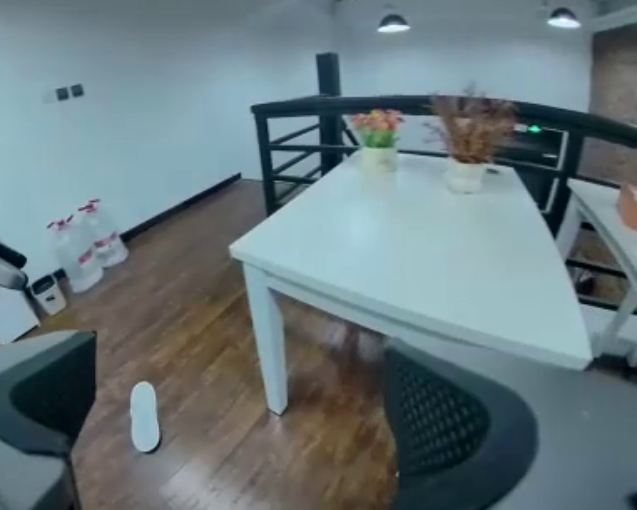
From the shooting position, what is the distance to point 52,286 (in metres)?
1.047

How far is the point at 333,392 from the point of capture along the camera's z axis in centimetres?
102.0

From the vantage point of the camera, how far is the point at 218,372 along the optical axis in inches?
41.04

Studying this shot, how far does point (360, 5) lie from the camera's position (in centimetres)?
414.9

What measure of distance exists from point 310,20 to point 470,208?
5.225 metres

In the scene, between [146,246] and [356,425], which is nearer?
[356,425]

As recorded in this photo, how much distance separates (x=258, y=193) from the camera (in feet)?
9.272

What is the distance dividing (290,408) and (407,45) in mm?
6306

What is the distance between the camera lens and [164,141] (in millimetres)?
1992

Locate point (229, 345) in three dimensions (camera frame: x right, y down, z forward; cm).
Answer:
(-41.5, 45.7, 116.8)

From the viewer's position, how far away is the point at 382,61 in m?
4.723

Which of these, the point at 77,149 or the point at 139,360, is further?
the point at 77,149

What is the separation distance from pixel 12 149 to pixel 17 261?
5.941 ft

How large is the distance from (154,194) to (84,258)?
1020 millimetres

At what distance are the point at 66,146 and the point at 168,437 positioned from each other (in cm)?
208.0

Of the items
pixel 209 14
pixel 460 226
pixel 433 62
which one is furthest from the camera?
pixel 433 62

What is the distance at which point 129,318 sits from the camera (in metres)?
1.205

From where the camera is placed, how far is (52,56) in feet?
2.625

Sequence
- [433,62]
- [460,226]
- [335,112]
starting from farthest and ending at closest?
[433,62] → [335,112] → [460,226]

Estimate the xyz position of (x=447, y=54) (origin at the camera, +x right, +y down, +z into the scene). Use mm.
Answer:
(2863, -3826, 4194)

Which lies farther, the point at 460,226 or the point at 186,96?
the point at 186,96

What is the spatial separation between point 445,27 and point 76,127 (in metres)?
6.331

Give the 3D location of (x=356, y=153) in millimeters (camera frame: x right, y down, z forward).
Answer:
(174, -418, 1027)
